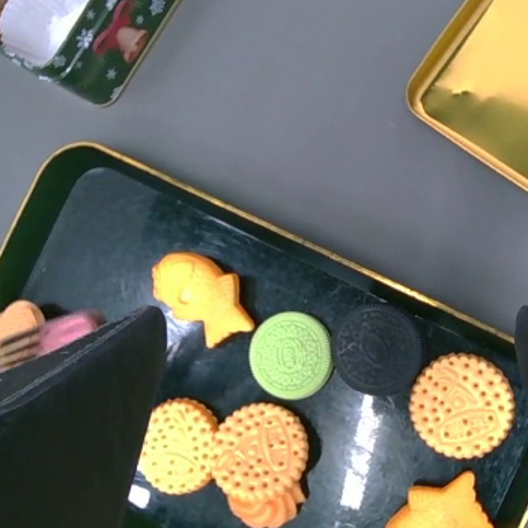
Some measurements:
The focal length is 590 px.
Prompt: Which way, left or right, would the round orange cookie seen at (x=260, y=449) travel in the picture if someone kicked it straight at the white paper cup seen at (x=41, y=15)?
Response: left

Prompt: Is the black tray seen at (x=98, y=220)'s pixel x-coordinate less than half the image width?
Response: yes

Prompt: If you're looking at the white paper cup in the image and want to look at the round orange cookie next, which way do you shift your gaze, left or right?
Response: right

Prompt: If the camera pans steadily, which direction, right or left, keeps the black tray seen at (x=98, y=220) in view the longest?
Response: left

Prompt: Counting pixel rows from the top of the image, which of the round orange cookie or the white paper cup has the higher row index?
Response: the round orange cookie

